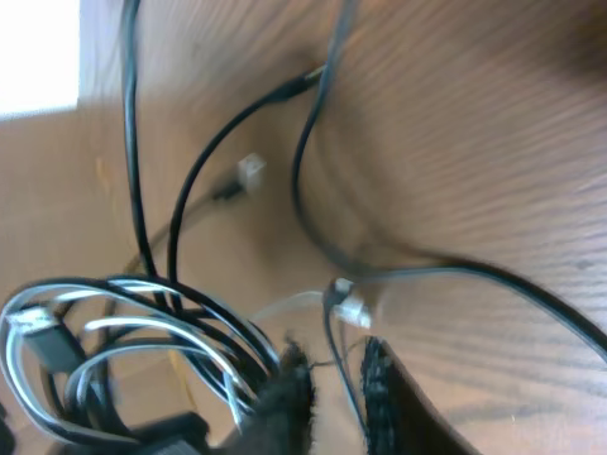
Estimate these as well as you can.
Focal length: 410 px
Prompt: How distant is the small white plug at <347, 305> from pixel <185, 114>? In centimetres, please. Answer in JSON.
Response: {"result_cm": 25}

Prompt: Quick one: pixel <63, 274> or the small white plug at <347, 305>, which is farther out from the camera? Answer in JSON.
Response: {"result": "pixel <63, 274>"}

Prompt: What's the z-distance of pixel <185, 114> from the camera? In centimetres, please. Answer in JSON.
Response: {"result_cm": 39}

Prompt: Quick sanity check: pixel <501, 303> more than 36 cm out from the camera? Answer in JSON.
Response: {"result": false}

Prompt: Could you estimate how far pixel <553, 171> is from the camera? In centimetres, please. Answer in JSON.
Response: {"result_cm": 13}

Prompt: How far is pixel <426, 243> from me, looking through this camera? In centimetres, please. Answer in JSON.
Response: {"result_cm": 19}

